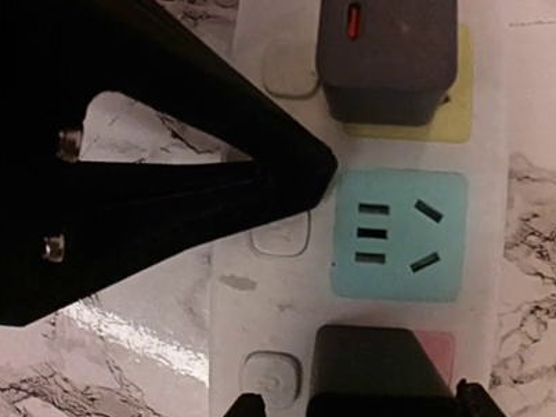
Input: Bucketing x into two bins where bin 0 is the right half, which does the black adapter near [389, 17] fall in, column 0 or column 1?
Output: Column 0
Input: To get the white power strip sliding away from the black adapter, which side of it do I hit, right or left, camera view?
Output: Right
